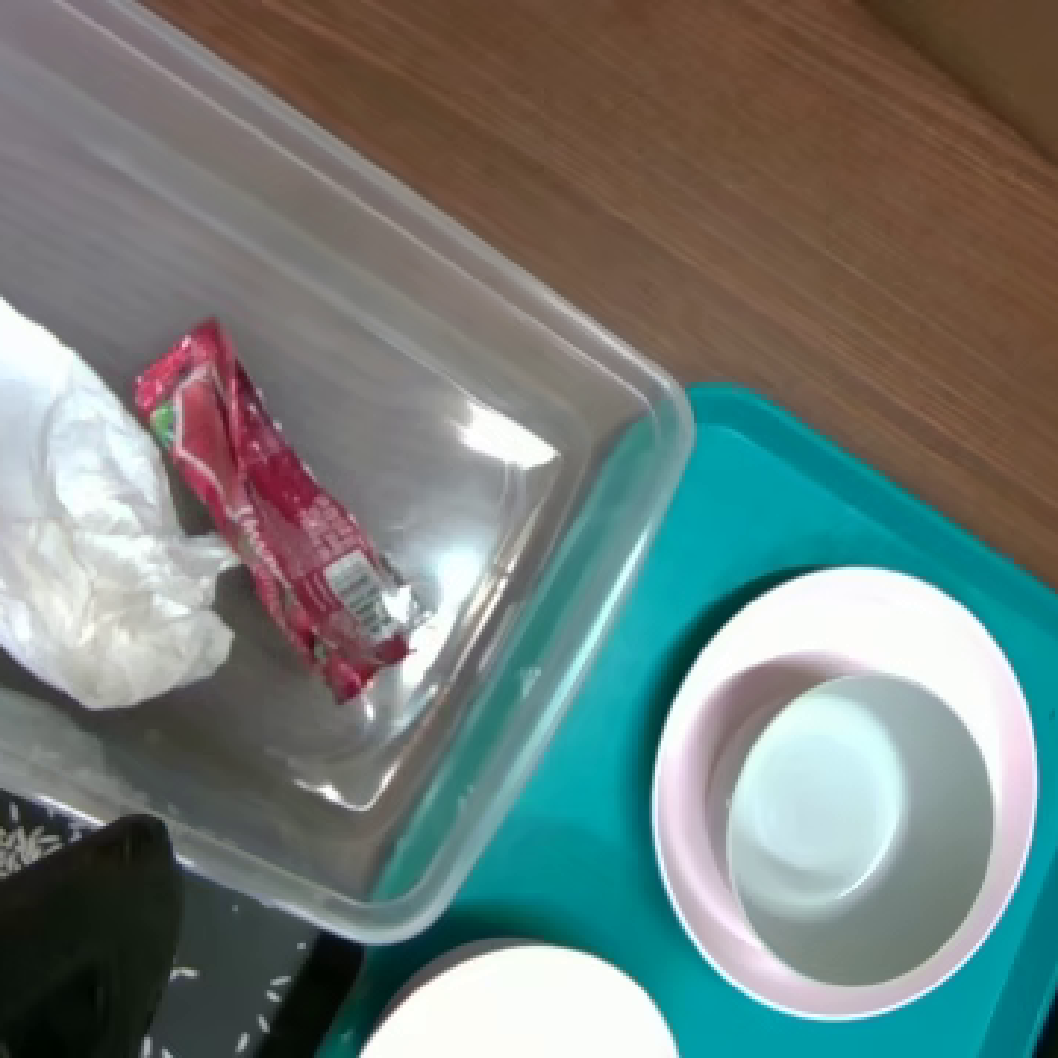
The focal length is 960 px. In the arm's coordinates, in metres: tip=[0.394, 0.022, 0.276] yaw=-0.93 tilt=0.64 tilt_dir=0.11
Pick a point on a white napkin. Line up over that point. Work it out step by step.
White napkin: pixel (7, 512)
Where the gripper would land: (369, 679)
Gap right in the image: about -0.111 m
Gap up in the image: about 0.053 m
Image right, in the arm's axes = (cos(yaw), sin(yaw)) = (cos(-0.93), sin(-0.93)) = (0.598, -0.802)
Image up, in the arm's axes = (-sin(yaw), cos(yaw)) = (0.802, 0.598)
Move = gap right * image right + gap up * image up = -0.111 * (0.598, -0.802) + 0.053 * (0.802, 0.598) = (-0.024, 0.121) m
Goal = tip + move = (0.394, 0.022) + (-0.024, 0.121) = (0.370, 0.143) m
Distance to move = sqrt((-0.024)^2 + 0.121^2) = 0.123 m
Lined up already (within 0.02 m)? 0.123 >= 0.02, so no
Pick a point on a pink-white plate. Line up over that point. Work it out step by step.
Pink-white plate: pixel (850, 621)
Where the gripper would land: (369, 679)
Gap right in the image: about 0.201 m
Gap up in the image: about 0.024 m
Image right, in the arm's axes = (cos(yaw), sin(yaw)) = (cos(-0.93), sin(-0.93)) = (0.598, -0.802)
Image up, in the arm's axes = (-sin(yaw), cos(yaw)) = (0.802, 0.598)
Move = gap right * image right + gap up * image up = 0.201 * (0.598, -0.802) + 0.024 * (0.802, 0.598) = (0.139, -0.147) m
Goal = tip + move = (0.394, 0.022) + (0.139, -0.147) = (0.533, -0.125) m
Distance to move = sqrt(0.139^2 + (-0.147)^2) = 0.202 m
Lined up already (within 0.02 m)? 0.202 >= 0.02, so no
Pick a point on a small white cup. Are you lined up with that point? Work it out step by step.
Small white cup: pixel (862, 821)
Where the gripper would land: (369, 679)
Gap right in the image: about 0.212 m
Gap up in the image: about -0.064 m
Image right, in the arm's axes = (cos(yaw), sin(yaw)) = (cos(-0.93), sin(-0.93)) = (0.598, -0.802)
Image up, in the arm's axes = (-sin(yaw), cos(yaw)) = (0.802, 0.598)
Move = gap right * image right + gap up * image up = 0.212 * (0.598, -0.802) + (-0.064) * (0.802, 0.598) = (0.075, -0.208) m
Goal = tip + move = (0.394, 0.022) + (0.075, -0.208) = (0.469, -0.186) m
Distance to move = sqrt(0.075^2 + (-0.208)^2) = 0.221 m
Lined up (within 0.02 m)? 0.221 >= 0.02, so no
